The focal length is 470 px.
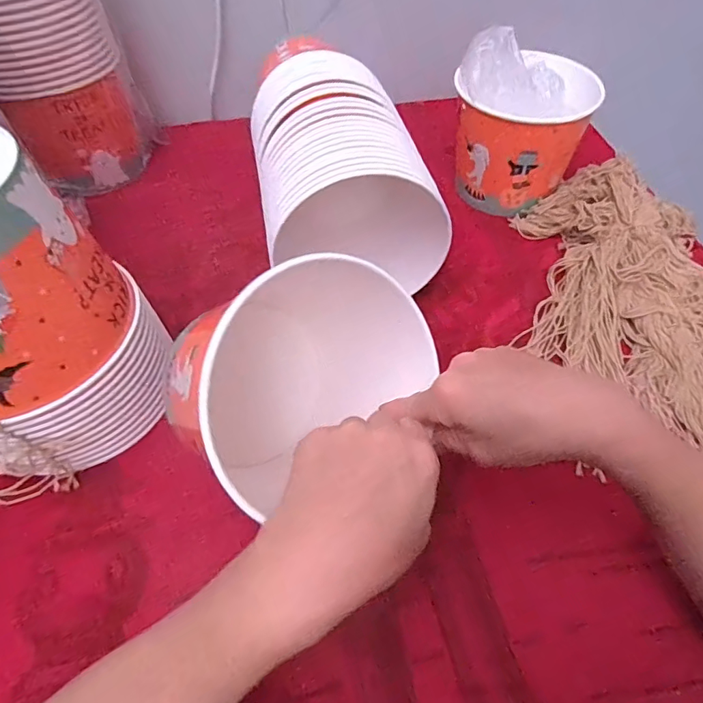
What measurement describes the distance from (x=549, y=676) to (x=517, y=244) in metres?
0.419

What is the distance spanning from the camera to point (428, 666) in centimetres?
31.3

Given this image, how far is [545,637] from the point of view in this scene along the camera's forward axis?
32.1cm

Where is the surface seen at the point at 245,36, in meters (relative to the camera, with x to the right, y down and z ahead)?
(-0.148, -0.447, 0.661)

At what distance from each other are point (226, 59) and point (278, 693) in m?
0.744

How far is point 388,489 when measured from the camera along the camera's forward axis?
238 mm

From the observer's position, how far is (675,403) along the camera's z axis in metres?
0.397

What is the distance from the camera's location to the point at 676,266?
467 mm

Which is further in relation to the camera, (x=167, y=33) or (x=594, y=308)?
(x=167, y=33)

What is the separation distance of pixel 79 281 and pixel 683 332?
510mm

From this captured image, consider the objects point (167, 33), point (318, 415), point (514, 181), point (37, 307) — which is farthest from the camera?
point (167, 33)

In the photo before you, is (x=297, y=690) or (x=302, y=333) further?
(x=302, y=333)

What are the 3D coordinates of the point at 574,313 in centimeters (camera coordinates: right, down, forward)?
(22.9, -3.9, 46.2)

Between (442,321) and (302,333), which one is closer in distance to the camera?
(302,333)

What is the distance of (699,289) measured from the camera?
1.481 feet

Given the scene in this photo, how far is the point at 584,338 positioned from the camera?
442mm

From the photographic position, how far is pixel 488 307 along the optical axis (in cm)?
49.1

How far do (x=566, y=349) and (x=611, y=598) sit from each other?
214 millimetres

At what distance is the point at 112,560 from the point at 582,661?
1.108 ft

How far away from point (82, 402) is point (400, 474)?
0.253 m

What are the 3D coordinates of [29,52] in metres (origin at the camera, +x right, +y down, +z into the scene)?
(-0.320, -0.301, 0.485)

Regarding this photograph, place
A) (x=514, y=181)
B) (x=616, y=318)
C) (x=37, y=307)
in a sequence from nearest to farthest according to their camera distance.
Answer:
(x=37, y=307) < (x=616, y=318) < (x=514, y=181)

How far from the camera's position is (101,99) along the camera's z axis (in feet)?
1.839
